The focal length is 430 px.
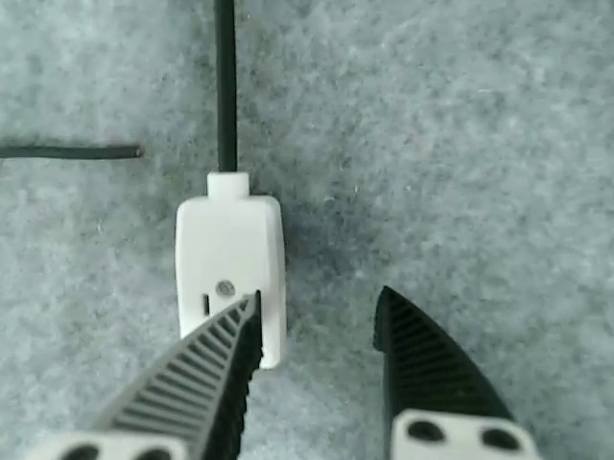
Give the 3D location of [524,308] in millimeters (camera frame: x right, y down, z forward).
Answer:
(68, 24, 135)

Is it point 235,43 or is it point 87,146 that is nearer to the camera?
point 235,43

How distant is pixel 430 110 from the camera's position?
5.03 inches

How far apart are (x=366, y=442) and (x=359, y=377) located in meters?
0.025

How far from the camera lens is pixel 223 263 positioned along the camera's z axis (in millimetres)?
130

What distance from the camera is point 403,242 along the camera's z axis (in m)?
0.137

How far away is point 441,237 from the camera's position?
13.5 centimetres

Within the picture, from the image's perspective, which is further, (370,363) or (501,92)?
(370,363)

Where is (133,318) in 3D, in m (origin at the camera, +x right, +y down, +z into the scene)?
(-0.063, 0.032, 0.160)

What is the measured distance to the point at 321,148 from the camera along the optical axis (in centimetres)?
13.5

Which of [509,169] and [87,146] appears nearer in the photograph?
[509,169]

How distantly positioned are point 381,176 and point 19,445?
18.5 cm

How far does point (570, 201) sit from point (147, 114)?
13.3cm

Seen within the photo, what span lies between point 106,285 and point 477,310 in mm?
129

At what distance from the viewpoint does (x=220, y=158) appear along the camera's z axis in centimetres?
13.0

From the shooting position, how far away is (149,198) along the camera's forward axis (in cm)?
14.9

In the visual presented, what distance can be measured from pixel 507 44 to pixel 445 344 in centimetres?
8.4

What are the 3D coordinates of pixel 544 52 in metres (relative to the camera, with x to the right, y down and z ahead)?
(0.066, -0.049, 0.120)

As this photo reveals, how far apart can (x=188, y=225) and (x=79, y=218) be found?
0.168 ft

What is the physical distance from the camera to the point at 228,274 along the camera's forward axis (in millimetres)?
131

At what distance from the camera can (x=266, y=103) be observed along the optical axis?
136mm
